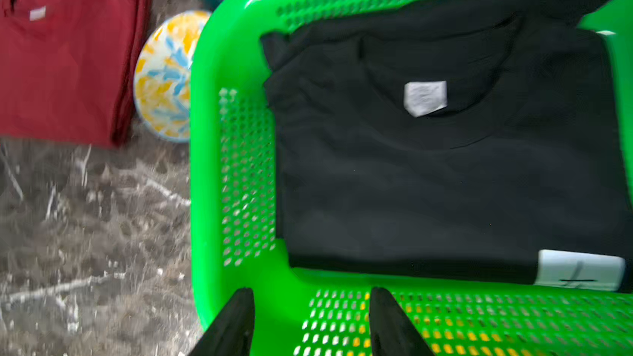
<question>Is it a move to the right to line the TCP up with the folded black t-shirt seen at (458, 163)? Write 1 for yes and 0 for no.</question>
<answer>1</answer>
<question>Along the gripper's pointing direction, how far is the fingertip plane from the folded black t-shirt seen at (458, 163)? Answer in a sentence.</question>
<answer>For the fingertips to be even with the folded black t-shirt seen at (458, 163), the arm must advance 120mm.</answer>
